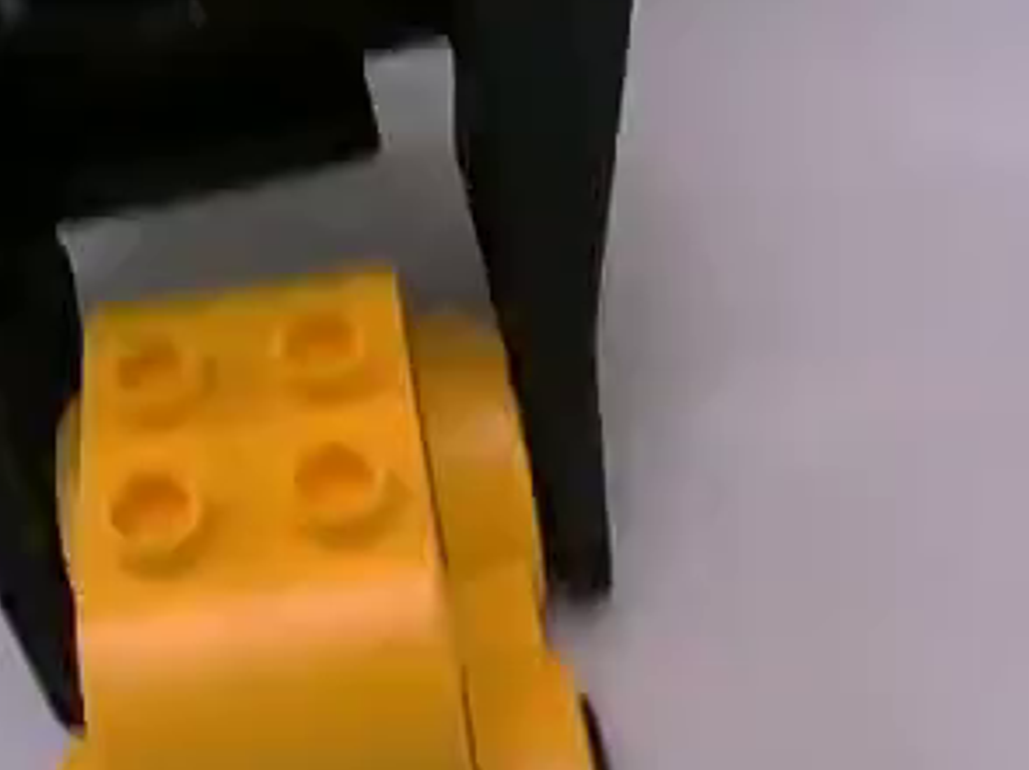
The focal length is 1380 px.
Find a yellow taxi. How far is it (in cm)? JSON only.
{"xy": [281, 726], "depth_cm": 12.3}
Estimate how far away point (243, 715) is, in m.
0.12
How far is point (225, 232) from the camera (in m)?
0.23
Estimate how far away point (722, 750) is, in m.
0.17
